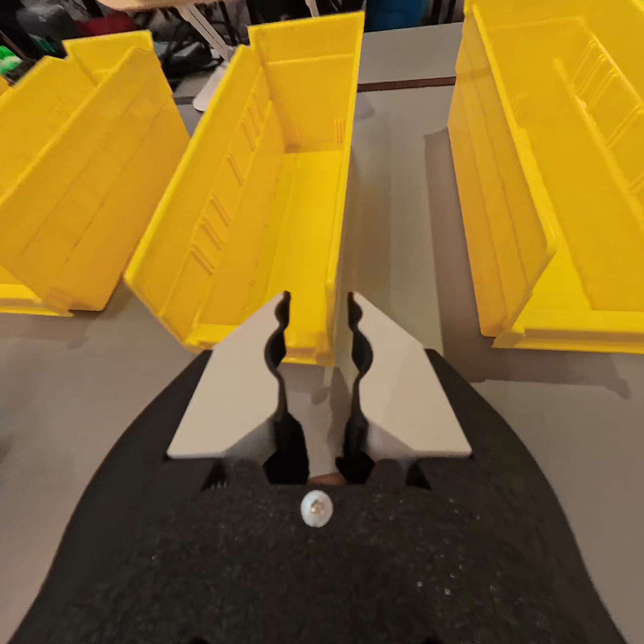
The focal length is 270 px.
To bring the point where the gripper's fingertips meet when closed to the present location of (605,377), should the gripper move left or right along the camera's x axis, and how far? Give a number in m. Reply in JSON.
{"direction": "right", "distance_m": 0.188}

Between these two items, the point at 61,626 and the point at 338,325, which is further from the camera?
the point at 338,325

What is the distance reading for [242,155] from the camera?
0.23 metres

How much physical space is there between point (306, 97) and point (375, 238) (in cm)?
17.5

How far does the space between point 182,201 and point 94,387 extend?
0.573 ft

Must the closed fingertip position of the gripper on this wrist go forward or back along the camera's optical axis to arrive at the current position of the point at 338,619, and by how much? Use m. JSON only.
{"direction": "back", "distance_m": 0.114}

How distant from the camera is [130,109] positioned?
0.867 ft

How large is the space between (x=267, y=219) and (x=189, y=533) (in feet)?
0.89

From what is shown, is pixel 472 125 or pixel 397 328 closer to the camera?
pixel 397 328

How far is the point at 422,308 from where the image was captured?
0.22 metres

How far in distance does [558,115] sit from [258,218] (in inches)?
11.38

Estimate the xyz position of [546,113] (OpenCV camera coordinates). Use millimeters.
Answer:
(217, -201, 261)

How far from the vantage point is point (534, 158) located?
0.27m

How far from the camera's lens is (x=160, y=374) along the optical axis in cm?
22.2

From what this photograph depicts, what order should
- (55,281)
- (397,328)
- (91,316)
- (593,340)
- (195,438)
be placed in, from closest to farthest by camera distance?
1. (195,438)
2. (397,328)
3. (593,340)
4. (55,281)
5. (91,316)

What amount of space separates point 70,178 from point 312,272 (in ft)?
0.67

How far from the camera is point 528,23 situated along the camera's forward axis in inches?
9.33

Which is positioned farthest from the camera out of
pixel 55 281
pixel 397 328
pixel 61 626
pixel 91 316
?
pixel 91 316

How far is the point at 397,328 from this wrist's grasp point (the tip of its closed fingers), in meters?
0.06

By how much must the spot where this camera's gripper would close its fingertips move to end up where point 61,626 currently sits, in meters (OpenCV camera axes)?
(-0.036, 0.058, -0.114)

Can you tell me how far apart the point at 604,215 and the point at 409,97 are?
27.6 cm

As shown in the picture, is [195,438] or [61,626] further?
[195,438]

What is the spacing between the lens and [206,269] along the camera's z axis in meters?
0.19

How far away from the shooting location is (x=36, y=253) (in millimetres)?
195

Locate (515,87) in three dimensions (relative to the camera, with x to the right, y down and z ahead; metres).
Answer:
(0.197, -0.239, 0.276)

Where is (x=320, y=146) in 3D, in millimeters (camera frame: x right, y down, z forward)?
(-2, -210, 323)

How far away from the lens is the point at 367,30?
163.9 centimetres
